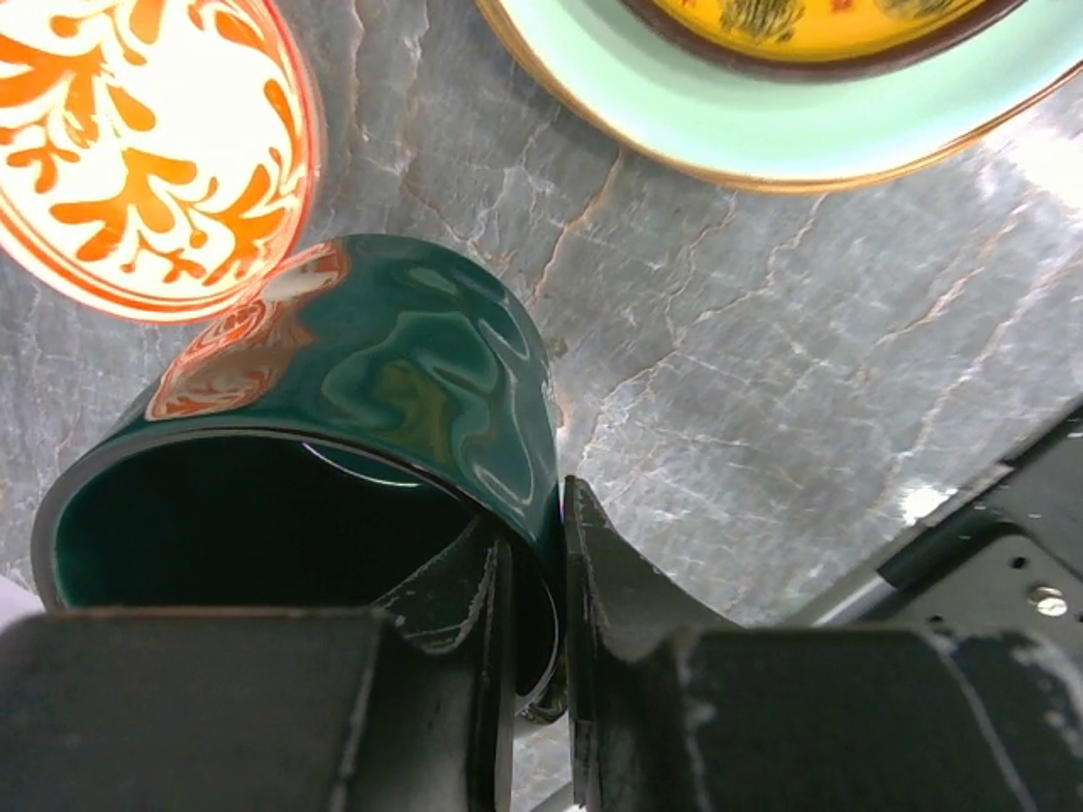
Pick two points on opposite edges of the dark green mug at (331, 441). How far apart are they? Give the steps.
Physical size ≈ 7.3 cm
Opposite edges: (133, 404), (557, 485)
Size in pixels = sqrt((557 - 133)^2 + (485 - 404)^2) = 432 px
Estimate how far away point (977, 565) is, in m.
0.257
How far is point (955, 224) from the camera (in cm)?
22.0
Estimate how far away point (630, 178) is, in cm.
22.6
